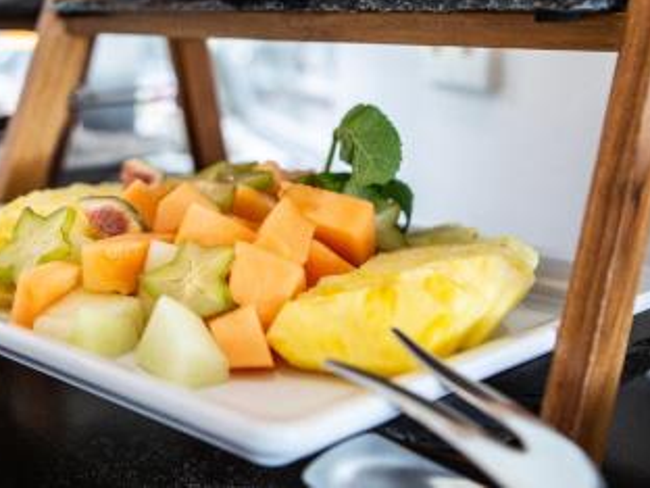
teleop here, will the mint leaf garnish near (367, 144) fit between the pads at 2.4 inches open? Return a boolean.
true
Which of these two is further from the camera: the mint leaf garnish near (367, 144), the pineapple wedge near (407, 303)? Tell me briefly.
It would be the mint leaf garnish.
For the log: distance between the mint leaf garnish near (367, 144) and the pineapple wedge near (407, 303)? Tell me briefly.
Estimated: 5.3 inches.
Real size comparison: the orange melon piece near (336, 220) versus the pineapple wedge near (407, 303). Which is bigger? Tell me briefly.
The pineapple wedge is bigger in reality.
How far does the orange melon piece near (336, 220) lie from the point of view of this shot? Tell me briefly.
Roughly 30.5 inches.
